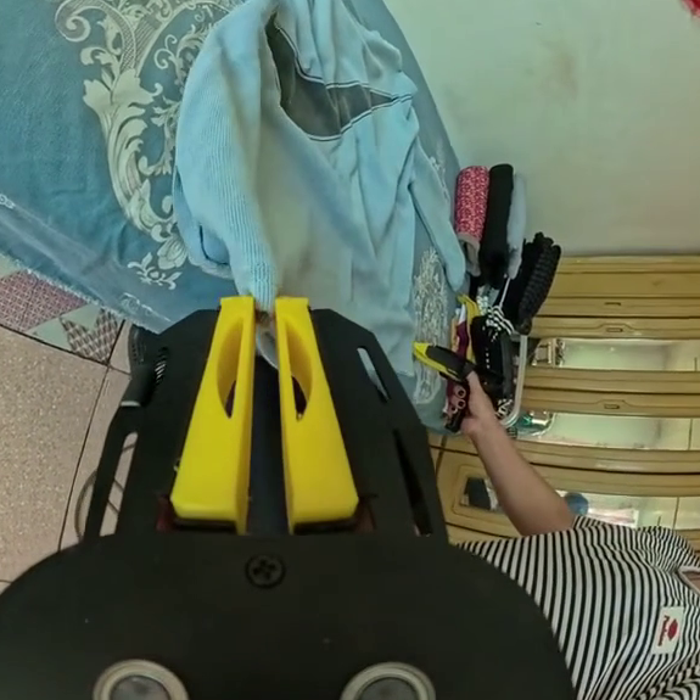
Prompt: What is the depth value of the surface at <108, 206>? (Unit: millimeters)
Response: In camera coordinates, the surface at <108, 206> has a depth of 232 millimeters.

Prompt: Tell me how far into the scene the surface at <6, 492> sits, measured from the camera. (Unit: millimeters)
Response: The surface at <6, 492> has a depth from the camera of 525 millimeters.

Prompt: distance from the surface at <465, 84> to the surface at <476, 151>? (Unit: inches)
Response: Between the surface at <465, 84> and the surface at <476, 151>, the distance is 14.8 inches.

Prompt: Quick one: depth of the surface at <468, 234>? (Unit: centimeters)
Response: From the viewpoint of this photo, the surface at <468, 234> is 127.5 centimeters away.

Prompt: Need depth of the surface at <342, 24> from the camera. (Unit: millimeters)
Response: The camera is separated from the surface at <342, 24> by 528 millimeters.

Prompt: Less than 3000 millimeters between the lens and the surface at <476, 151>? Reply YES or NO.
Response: YES

